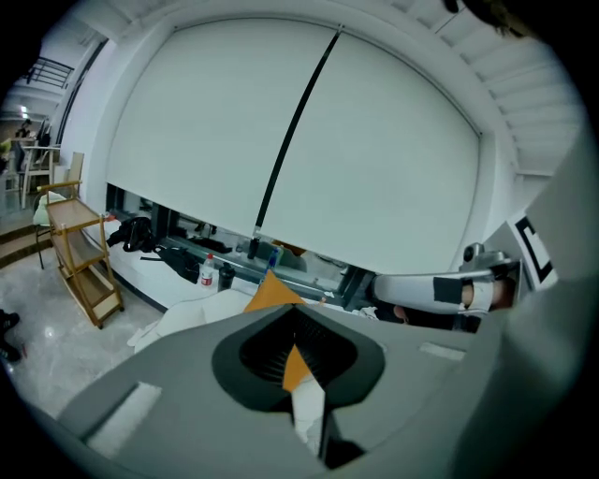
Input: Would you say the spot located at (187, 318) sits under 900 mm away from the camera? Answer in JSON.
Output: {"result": true}
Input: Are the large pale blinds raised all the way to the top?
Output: No, they're mostly lowered.
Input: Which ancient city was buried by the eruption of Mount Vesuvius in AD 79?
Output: Pompeii was buried by the eruption of Mount Vesuvius in AD 79.
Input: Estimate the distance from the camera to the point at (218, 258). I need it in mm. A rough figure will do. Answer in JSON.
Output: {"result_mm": 1066}
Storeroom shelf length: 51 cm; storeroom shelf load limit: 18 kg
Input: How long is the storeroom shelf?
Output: The storeroom shelf is 51 cm long.
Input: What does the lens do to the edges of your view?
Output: The wide fisheye lens bends straight lines into curves and leaves the corners dark.
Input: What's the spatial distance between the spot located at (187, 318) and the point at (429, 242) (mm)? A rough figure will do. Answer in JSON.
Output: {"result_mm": 1598}
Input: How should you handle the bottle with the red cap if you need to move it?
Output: Grip it gently around the body and keep it upright so that it doesn't tip or get crushed.
